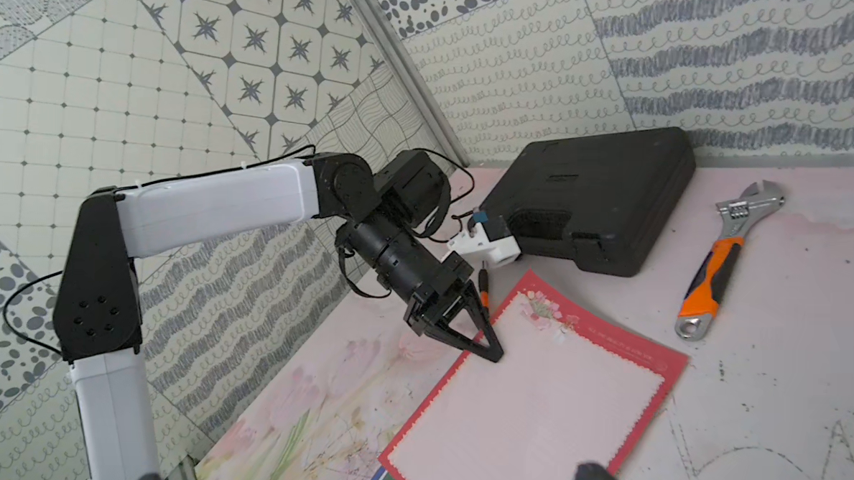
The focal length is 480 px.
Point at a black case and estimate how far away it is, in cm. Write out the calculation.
Position in the image: (583, 197)
Opposite edges: (486, 219), (678, 198)
Apparent size = √((678 - 486)² + (219 - 198)²) = 193 px
Real size ≈ 22.5 cm
Depth = focal length · real size / apparent size = 480 · 22.5 / 193 = 56.0 cm
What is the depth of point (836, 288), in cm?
40.4
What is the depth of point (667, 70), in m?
0.58
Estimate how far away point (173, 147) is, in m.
0.76
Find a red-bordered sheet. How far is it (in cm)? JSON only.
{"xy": [488, 452], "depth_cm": 48.0}
